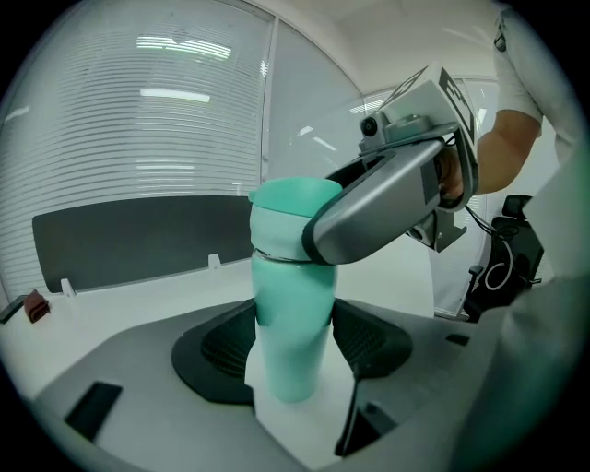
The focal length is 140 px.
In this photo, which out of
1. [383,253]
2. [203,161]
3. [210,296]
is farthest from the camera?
[383,253]

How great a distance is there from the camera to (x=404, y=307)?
253 millimetres

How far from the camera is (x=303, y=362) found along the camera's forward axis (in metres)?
0.085

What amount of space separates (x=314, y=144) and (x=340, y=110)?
0.250m

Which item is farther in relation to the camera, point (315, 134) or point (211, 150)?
point (315, 134)

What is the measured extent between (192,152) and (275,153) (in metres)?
0.347

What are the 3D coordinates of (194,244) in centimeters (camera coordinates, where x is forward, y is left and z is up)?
(39.0, 32.2, -3.5)

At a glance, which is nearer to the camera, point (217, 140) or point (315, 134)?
point (217, 140)

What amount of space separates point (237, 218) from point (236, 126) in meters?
0.369

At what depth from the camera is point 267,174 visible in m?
0.568

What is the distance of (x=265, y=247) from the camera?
0.242ft

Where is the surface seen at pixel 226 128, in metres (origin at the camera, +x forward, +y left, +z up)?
(0.425, 0.259, 0.402)

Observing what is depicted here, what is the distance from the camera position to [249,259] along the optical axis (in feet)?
1.783

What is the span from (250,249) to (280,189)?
0.509 metres

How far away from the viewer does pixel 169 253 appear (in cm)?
33.9

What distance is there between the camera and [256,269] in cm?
7.8

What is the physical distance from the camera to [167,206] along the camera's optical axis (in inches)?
12.56
